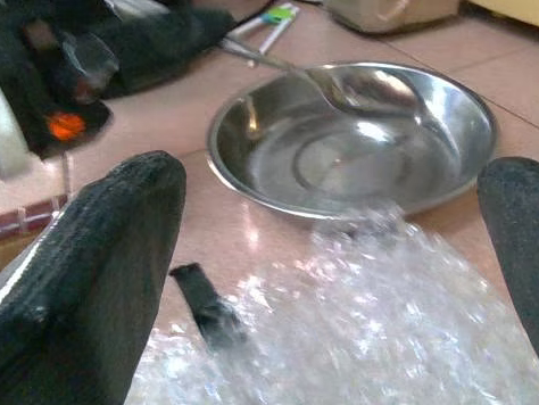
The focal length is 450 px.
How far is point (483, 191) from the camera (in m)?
0.10
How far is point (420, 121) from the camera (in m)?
0.29
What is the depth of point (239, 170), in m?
0.27
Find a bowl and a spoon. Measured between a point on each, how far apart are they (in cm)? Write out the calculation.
Bowl: at (307, 159), depth ≈ 28.7 cm
Spoon: at (365, 93), depth ≈ 31.4 cm
Gap in the image plane ≈ 6.0 cm
Depth gap = 31.4 - 28.7 = 2.7 cm
Straight-line distance = sqrt(gap in the image plane^2 + depth gap^2) = sqrt(6.0^2 + 2.7^2) = 6.6 cm
